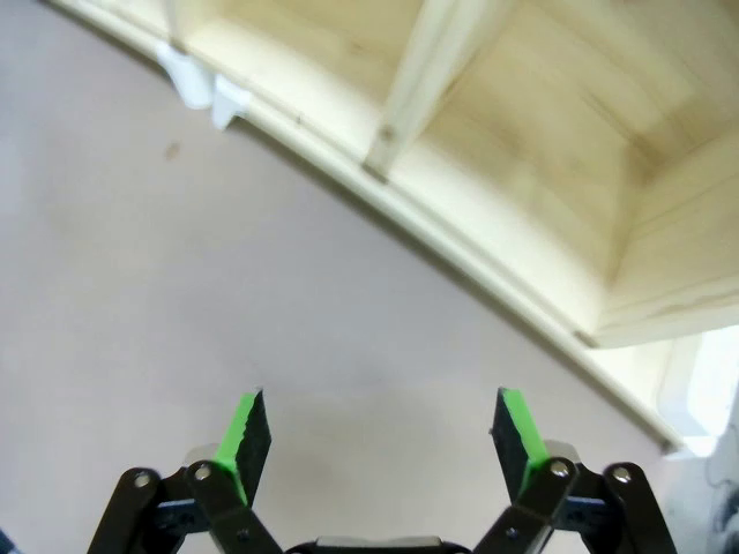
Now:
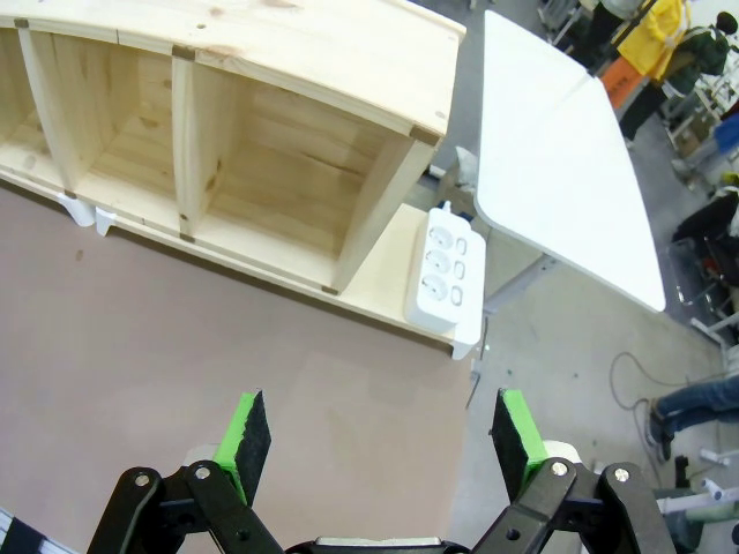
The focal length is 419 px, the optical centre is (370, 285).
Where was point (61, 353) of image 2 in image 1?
[101, 307]
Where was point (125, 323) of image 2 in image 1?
[219, 286]
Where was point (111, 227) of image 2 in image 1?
[236, 119]
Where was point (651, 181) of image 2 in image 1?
out of view
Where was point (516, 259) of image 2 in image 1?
hidden
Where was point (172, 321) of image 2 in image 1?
[303, 305]
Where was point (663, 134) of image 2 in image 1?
out of view
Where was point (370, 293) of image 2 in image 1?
[626, 354]
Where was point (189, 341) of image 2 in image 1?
[325, 348]
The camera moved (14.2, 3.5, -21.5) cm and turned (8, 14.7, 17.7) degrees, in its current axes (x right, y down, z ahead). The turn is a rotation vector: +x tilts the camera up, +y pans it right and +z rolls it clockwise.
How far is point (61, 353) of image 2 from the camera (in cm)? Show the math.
In image 1: (101, 307)
Lens distortion: too large to triangulate
Depth ≈ 41.8 cm
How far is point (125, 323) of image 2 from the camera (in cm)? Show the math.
In image 1: (219, 286)
Lens distortion: too large to triangulate
Depth ≈ 46.5 cm
